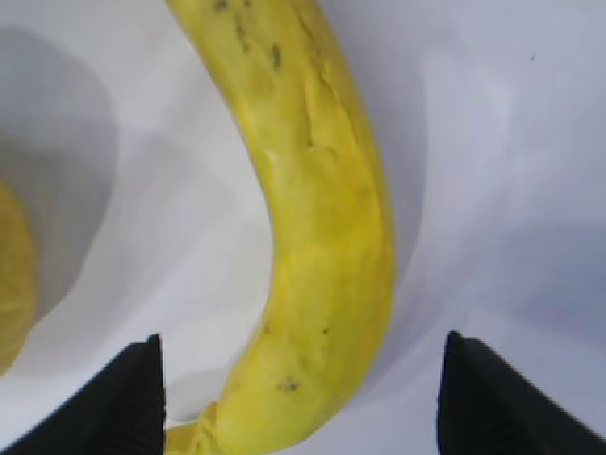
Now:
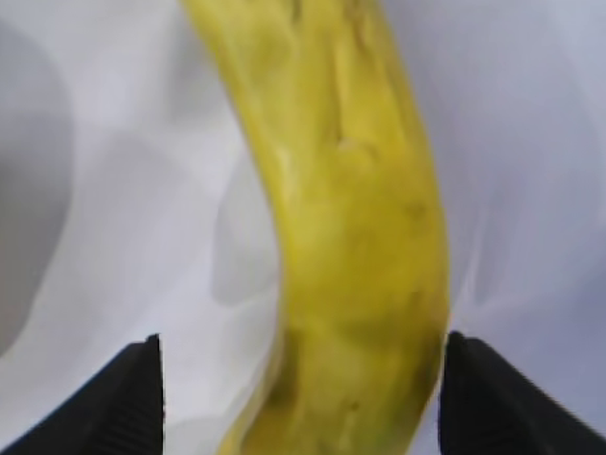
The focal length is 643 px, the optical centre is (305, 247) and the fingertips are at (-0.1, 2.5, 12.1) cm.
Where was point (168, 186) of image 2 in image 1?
[190, 173]
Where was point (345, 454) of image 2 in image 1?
[318, 364]
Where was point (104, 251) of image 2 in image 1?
[141, 222]
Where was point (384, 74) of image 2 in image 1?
[339, 100]
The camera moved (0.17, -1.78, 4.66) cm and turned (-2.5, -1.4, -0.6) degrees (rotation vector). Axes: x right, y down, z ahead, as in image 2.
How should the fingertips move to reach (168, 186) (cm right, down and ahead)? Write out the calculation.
Same point in image 1: (190, 173)
Lens distortion: small
Without the rotation = (190, 173) rotated by (2.5, 1.4, 0.6) degrees = (206, 144)
Disparity in y = 144 - 186 = -42 px
Pixels from centre = 144 - 247 = -103 px
Depth = (focal length * move down - pixels from centre * move ahead) / disparity = (643 * (-1.78) - (-103) * 4.66) / (-42) = (-1144.54 - (-479.98)) / (-42) = -664.56 / (-42) = 15.8 cm
Right of the camera = (x - centre x) * depth / focal length = (168 - 305) * 15.8 / 643 = -3.4 cm
Down from the camera = (y - centre y) * depth / focal length = (186 - 247) * 15.8 / 643 = -1.5 cm
From the fingertips = (right, down, depth) - fingertips = (-3.4, -1.5, 15.8) - (-0.1, 2.5, 12.1) = (-3.3, -4.0, 3.7) cm
Would closing now pinch that exact spot? no
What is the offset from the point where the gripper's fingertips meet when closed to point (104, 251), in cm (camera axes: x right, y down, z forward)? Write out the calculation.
Same point in image 1: (141, 222)
Lens distortion: small
Without the rotation = (141, 222) rotated by (2.5, 1.4, 0.6) degrees = (158, 192)
Disparity in y = 192 - 251 = -59 px
Pixels from centre = 192 - 247 = -55 px
Depth = (focal length * move down - pixels from centre * move ahead) / disparity = (643 * (-1.78) - (-55) * 4.66) / (-59) = (-1144.54 - (-256.3)) / (-59) = -888.24 / (-59) = 15.1 cm
Right of the camera = (x - centre x) * depth / focal length = (104 - 305) * 15.1 / 643 = -4.7 cm
Down from the camera = (y - centre y) * depth / focal length = (251 - 247) * 15.1 / 643 = 0.1 cm
From the fingertips = (right, down, depth) - fingertips = (-4.7, 0.1, 15.1) - (-0.1, 2.5, 12.1) = (-4.6, -2.4, 3.0) cm
Would closing now pinch that exact spot? no
